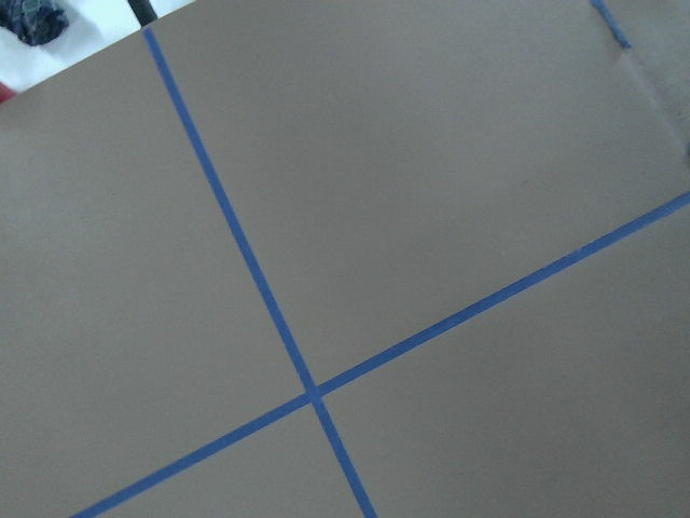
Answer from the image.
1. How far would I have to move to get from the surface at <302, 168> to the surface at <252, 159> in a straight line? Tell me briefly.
Looks like 0.049 m.
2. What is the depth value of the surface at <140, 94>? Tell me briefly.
0.491 m.
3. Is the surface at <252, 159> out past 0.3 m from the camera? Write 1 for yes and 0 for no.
1
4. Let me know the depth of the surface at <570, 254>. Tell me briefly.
Maybe 0.444 m.
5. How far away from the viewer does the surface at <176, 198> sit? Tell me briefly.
About 0.475 m from the camera.
